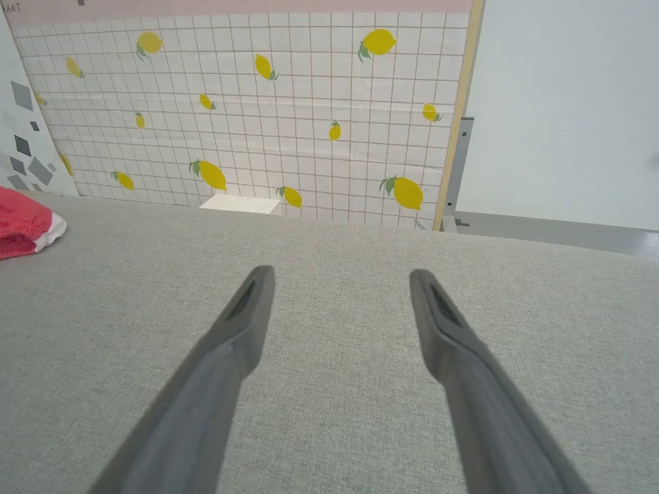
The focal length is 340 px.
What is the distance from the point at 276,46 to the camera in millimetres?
791

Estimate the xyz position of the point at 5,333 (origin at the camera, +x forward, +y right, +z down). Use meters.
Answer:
(0.286, -0.281, 0.075)

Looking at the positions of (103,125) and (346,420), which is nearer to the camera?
(346,420)

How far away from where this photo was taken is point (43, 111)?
40.72 inches

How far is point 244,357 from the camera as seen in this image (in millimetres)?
83

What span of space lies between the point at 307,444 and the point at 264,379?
0.056 m

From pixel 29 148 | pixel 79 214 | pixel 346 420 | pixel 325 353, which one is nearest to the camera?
pixel 346 420

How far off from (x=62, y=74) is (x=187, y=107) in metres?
0.405

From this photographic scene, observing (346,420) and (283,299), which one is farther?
(283,299)

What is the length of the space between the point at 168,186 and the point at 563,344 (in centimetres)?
111.0

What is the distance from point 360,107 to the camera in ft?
2.692

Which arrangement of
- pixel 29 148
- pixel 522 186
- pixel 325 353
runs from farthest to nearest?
pixel 29 148, pixel 522 186, pixel 325 353

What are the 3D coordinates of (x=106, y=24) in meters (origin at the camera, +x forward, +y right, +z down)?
(0.847, -0.573, -0.574)

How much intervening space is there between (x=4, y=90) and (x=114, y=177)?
0.417 meters

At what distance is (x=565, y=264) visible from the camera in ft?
1.251

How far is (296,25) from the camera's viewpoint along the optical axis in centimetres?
76.0

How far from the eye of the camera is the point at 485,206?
1.053 metres

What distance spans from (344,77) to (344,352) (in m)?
0.715

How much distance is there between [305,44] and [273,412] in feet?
2.616

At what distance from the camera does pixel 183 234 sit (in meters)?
0.422

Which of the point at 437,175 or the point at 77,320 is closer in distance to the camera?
the point at 77,320

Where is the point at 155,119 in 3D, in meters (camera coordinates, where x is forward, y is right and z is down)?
(0.964, -0.498, -0.366)

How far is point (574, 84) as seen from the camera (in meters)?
0.829
